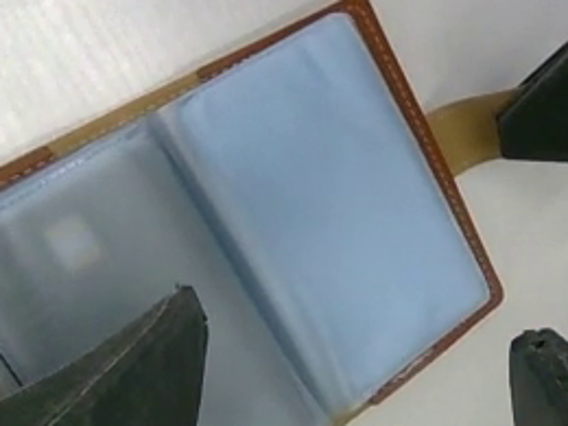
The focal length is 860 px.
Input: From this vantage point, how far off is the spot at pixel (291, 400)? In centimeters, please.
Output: Approx. 21.8 centimeters
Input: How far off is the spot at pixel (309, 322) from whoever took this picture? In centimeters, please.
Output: Approx. 22.1 centimeters
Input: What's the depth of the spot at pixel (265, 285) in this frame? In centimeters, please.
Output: Approx. 21.6 centimeters
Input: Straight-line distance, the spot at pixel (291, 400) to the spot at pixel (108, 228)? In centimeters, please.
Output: Approx. 6.3 centimeters
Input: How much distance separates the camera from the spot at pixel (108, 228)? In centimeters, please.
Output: Approx. 19.9 centimeters
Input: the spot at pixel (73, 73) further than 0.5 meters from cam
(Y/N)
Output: N
